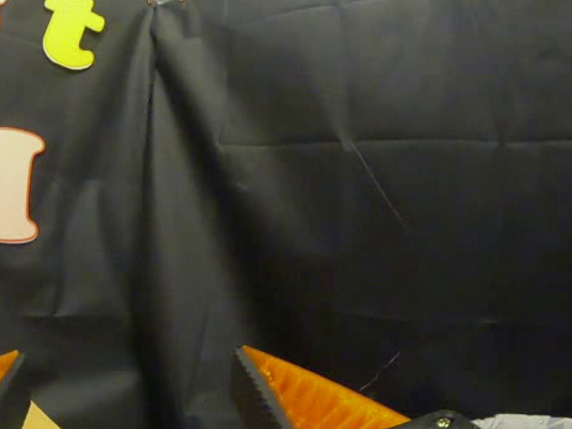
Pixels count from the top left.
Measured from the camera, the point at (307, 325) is 79.3 cm away.
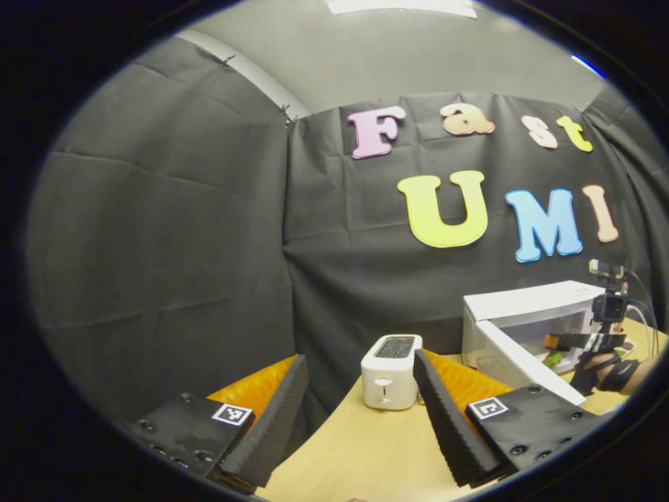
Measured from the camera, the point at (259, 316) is 71.1 cm away.
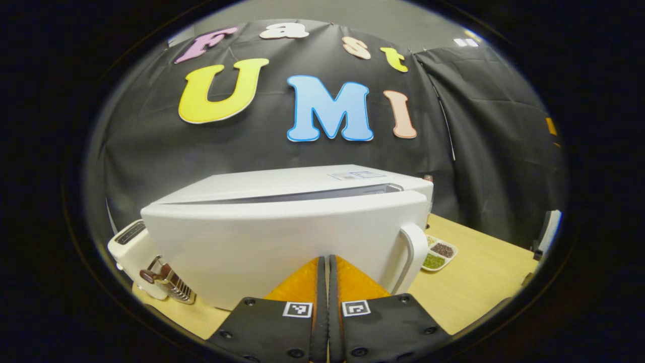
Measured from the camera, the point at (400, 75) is 71.4 cm away.
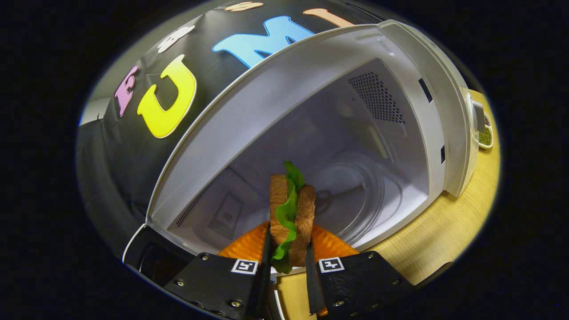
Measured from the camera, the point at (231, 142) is 6.8 cm away.
